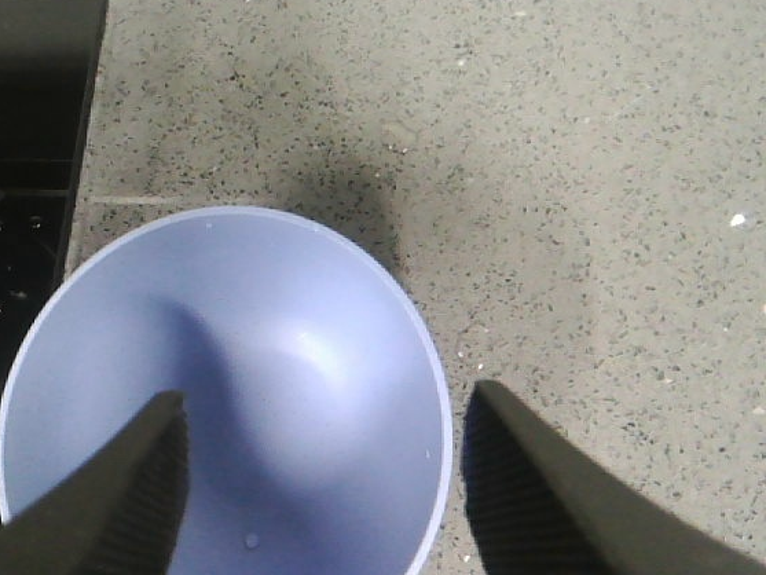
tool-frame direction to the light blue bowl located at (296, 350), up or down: down
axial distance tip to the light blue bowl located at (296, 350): 15.2 cm
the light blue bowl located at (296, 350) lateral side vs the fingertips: left
